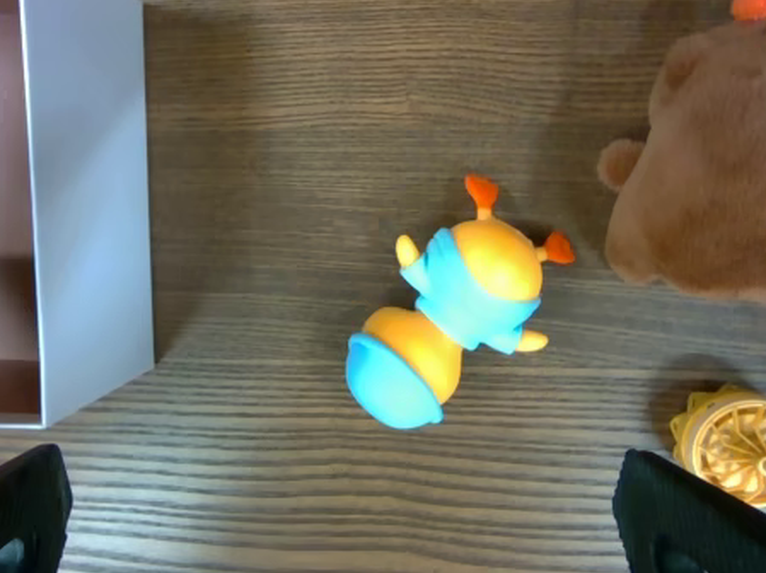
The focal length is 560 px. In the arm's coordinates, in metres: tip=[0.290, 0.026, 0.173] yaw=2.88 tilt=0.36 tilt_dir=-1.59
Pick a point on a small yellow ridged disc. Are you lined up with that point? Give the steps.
Small yellow ridged disc: pixel (744, 442)
Spot straight below the gripper: (378, 322)
Offset right in the image: about 0.162 m
Offset up in the image: about -0.051 m
Image right, in the arm's axes = (cos(yaw), sin(yaw)) = (cos(2.88), sin(2.88)) = (-0.966, 0.259)
Image up, in the arm's axes = (-sin(yaw), cos(yaw)) = (-0.259, -0.966)
Move = offset right * image right + offset up * image up = 0.162 * (-0.966, 0.259) + (-0.051) * (-0.259, -0.966) = (-0.143, 0.091) m
Target = tip + move = (0.290, 0.026) + (-0.143, 0.091) = (0.147, 0.117) m
Distance to move = sqrt((-0.143)^2 + 0.091^2) = 0.169 m
Lined up (within 0.02 m)? 0.169 >= 0.02, so no
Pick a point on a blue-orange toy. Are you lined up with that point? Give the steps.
Blue-orange toy: pixel (475, 278)
Spot straight below the gripper: (378, 322)
Offset right in the image: about 0.040 m
Offset up in the image: about 0.021 m
Image right, in the arm's axes = (cos(yaw), sin(yaw)) = (cos(2.88), sin(2.88)) = (-0.966, 0.259)
Image up, in the arm's axes = (-sin(yaw), cos(yaw)) = (-0.259, -0.966)
Move = offset right * image right + offset up * image up = 0.040 * (-0.966, 0.259) + 0.021 * (-0.259, -0.966) = (-0.044, -0.010) m
Target = tip + move = (0.290, 0.026) + (-0.044, -0.010) = (0.246, 0.016) m
Distance to move = sqrt((-0.044)^2 + (-0.010)^2) = 0.045 m
Lined up (within 0.02 m)? 0.045 >= 0.02, so no
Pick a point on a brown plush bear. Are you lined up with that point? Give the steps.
Brown plush bear: pixel (754, 220)
Spot straight below the gripper: (378, 322)
Offset right in the image: about 0.127 m
Offset up in the image: about 0.045 m
Image right, in the arm's axes = (cos(yaw), sin(yaw)) = (cos(2.88), sin(2.88)) = (-0.966, 0.259)
Image up, in the arm's axes = (-sin(yaw), cos(yaw)) = (-0.259, -0.966)
Move = offset right * image right + offset up * image up = 0.127 * (-0.966, 0.259) + 0.045 * (-0.259, -0.966) = (-0.134, -0.011) m
Target = tip + move = (0.290, 0.026) + (-0.134, -0.011) = (0.156, 0.015) m
Distance to move = sqrt((-0.134)^2 + (-0.011)^2) = 0.134 m
Lined up (within 0.02 m)? 0.134 >= 0.02, so no
